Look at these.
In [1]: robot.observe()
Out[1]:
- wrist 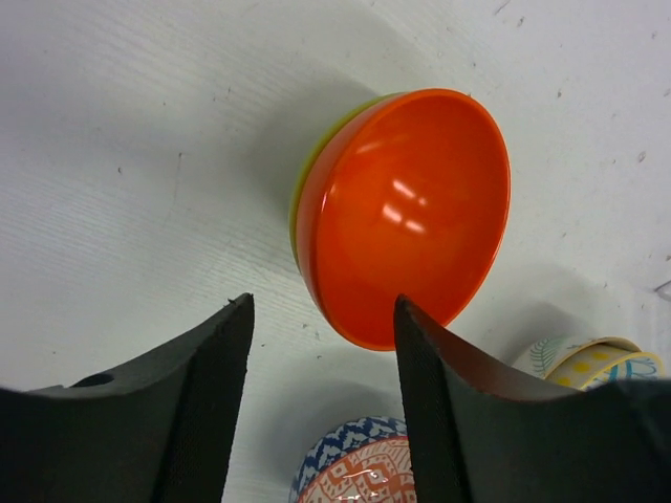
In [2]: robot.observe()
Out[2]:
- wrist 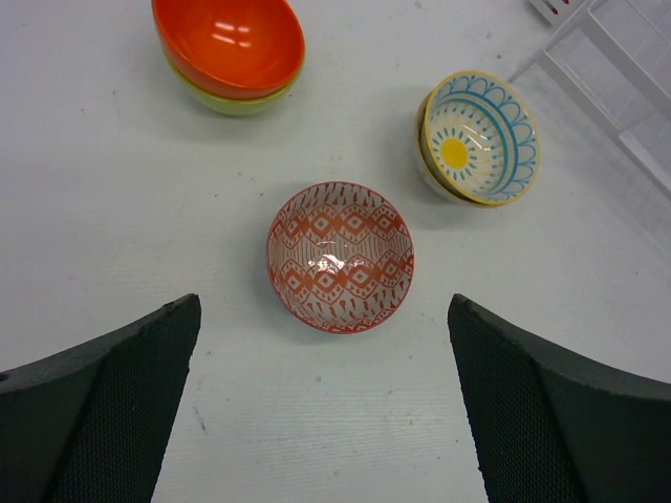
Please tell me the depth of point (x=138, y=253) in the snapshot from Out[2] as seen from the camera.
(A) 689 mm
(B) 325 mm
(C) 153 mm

(B)

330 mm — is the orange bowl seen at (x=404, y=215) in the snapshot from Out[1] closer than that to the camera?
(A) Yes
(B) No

(A)

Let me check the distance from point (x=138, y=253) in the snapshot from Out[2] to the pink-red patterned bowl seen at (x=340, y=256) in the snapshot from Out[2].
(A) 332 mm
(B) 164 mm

(B)

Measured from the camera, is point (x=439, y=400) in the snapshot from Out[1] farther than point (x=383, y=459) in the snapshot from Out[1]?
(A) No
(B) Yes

(A)

